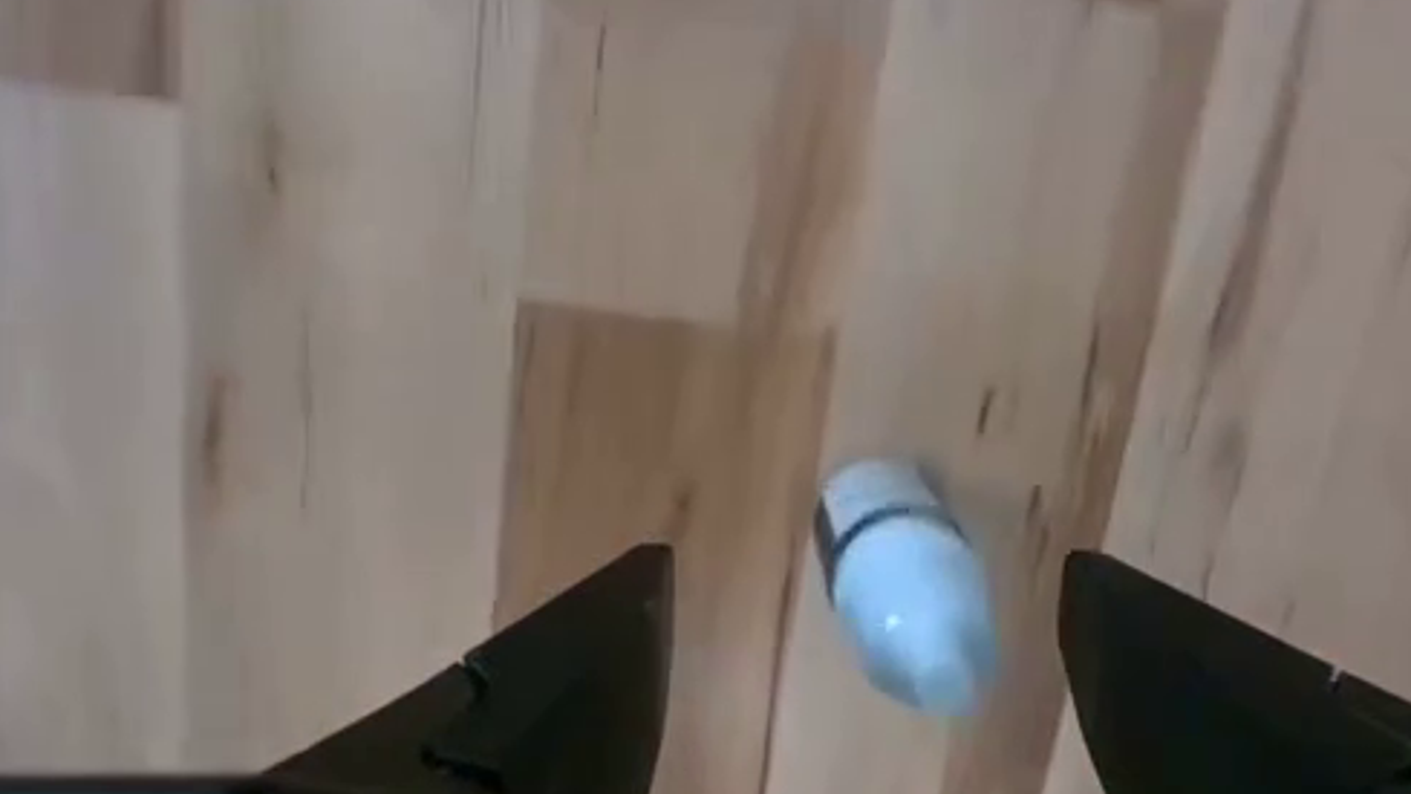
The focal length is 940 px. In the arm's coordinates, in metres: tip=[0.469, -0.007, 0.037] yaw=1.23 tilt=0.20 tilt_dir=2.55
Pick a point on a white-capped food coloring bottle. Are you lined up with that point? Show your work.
White-capped food coloring bottle: at (898, 578)
Spot straight below the gripper: (886, 598)
Gap right in the picture: about 0.001 m
Gap up in the picture: about 0.004 m
Picture right, in the arm's axes = (cos(yaw), sin(yaw)) = (cos(1.23), sin(1.23)) = (0.334, 0.942)
Picture up, in the arm's axes = (-sin(yaw), cos(yaw)) = (-0.942, 0.334)
Move = gap right * picture right + gap up * picture up = 0.001 * (0.334, 0.942) + 0.004 * (-0.942, 0.334) = (-0.003, 0.002) m
Goal = tip + move = (0.469, -0.007) + (-0.003, 0.002) = (0.466, -0.005) m
Distance to move = sqrt((-0.003)^2 + 0.002^2) = 0.004 m
Lined up (within 0.02 m)? 0.004 < 0.02, so yes
